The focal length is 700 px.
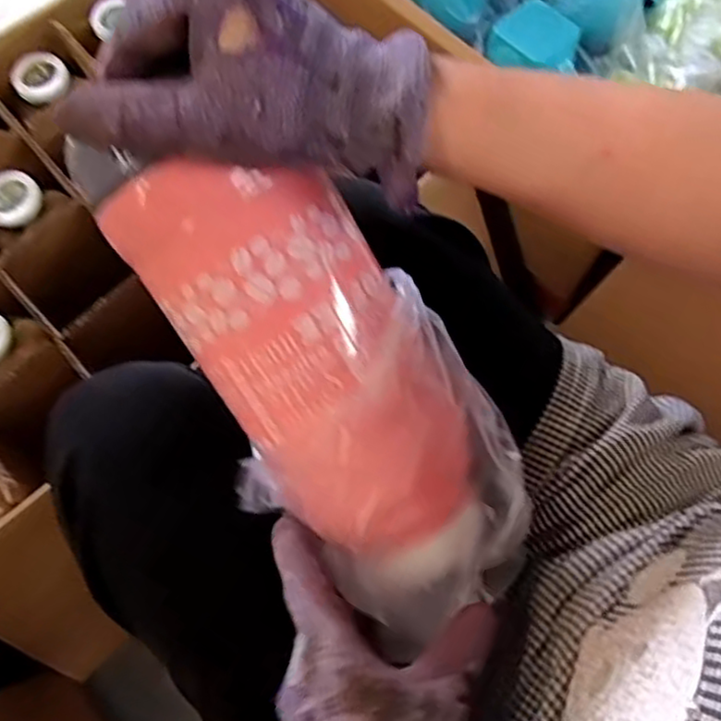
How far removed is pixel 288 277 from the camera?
302mm

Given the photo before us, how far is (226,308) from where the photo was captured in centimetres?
30.3

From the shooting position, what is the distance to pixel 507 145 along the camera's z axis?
278 millimetres

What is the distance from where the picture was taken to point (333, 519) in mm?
314

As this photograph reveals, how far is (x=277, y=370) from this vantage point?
0.310 m

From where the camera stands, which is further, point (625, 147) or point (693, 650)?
point (625, 147)

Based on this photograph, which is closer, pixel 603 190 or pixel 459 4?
pixel 603 190

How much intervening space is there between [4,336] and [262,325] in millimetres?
431

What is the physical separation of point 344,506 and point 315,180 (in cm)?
14.7

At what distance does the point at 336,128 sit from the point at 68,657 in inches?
23.72

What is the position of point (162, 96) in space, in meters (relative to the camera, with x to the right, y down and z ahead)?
(-0.074, -0.098, 0.260)

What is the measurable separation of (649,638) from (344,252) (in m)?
0.197

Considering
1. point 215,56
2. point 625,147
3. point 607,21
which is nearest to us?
point 215,56

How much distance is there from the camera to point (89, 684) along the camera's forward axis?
0.680 m

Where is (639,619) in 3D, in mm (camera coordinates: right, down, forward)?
(106, 99, 265)

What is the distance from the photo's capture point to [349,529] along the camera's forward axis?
313 mm

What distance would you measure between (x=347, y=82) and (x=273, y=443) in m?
0.162

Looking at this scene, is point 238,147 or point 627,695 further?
point 238,147

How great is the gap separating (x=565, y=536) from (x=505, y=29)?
0.477m

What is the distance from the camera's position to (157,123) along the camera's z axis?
0.263 m

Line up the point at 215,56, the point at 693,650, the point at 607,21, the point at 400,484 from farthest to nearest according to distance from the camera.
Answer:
1. the point at 607,21
2. the point at 400,484
3. the point at 215,56
4. the point at 693,650

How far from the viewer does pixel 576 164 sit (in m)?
0.283

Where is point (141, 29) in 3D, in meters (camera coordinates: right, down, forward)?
(-0.081, -0.123, 0.259)
